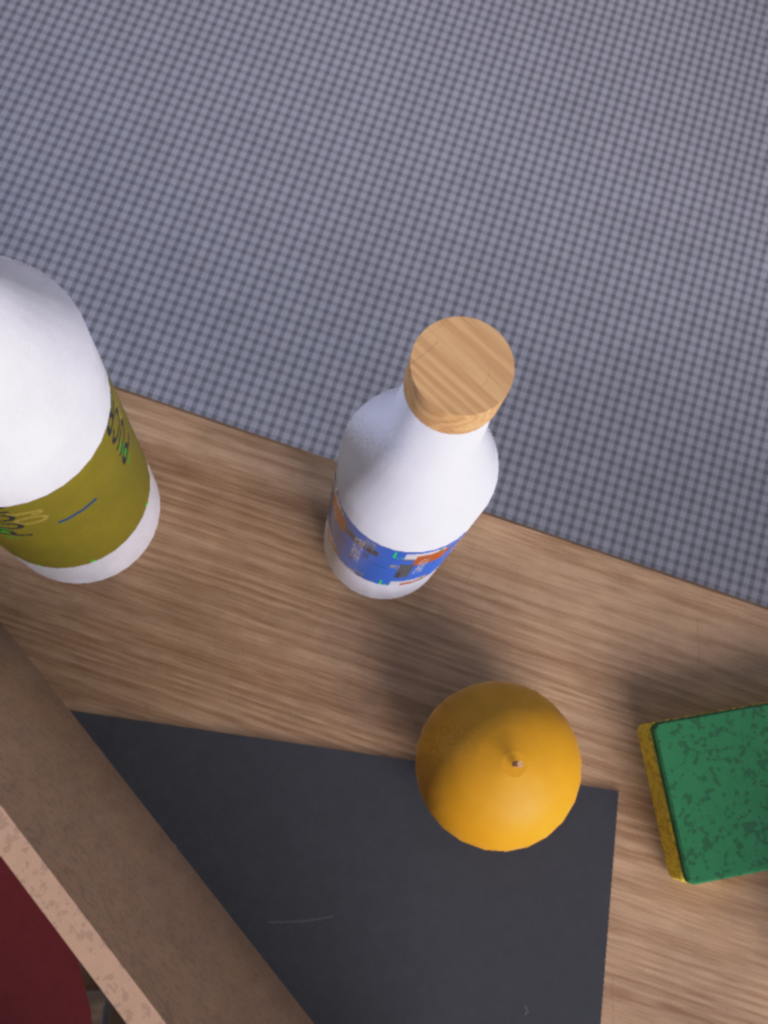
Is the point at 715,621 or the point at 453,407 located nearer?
the point at 453,407

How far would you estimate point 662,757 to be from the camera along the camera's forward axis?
0.469 metres

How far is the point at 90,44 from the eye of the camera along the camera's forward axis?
1275mm

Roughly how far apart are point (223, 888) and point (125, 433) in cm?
21.6

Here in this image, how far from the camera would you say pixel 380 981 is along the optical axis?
45.6 cm

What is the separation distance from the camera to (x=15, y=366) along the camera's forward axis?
28.8 cm

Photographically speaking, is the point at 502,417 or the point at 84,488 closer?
the point at 84,488

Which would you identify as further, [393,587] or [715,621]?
[715,621]

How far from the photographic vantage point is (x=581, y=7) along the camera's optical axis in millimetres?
1362

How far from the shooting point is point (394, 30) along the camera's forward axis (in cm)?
132.4

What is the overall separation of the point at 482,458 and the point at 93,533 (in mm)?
170

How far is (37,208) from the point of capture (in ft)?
3.981

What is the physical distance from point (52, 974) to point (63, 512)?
0.515ft

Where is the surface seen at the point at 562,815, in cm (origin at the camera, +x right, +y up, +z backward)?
(7.6, -13.0, -43.0)

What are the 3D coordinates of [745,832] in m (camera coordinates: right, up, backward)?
(0.167, -0.148, -0.465)

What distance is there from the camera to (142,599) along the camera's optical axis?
1.603 feet

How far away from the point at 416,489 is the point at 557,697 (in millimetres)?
199
